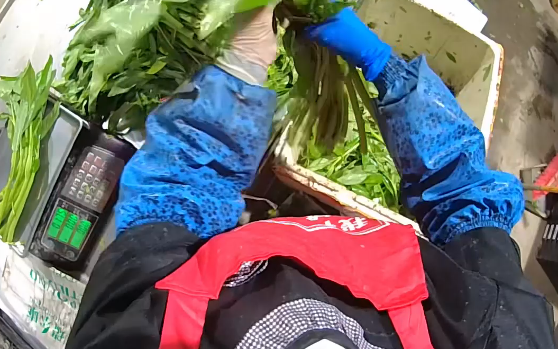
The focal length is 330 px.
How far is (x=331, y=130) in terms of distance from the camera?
477mm

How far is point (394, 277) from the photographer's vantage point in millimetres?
230

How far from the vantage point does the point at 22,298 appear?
0.622 metres

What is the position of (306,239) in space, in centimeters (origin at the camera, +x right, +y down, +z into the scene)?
(2.5, 5.6, 28.1)

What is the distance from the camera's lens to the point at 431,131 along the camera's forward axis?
12.17 inches

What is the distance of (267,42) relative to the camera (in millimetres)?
322

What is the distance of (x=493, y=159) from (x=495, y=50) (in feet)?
2.813

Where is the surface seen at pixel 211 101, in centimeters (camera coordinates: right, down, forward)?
(-6.2, -7.0, 29.8)

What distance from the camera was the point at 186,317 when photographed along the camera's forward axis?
18.8cm

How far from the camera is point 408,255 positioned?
24.4 cm

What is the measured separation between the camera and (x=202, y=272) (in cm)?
24.4

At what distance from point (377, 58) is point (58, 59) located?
0.842 metres

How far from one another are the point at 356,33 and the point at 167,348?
34.8 centimetres

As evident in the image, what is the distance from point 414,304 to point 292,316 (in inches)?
3.71

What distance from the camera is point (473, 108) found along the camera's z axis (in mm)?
747

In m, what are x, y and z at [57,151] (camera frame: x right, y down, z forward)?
(-0.444, -0.063, 0.551)
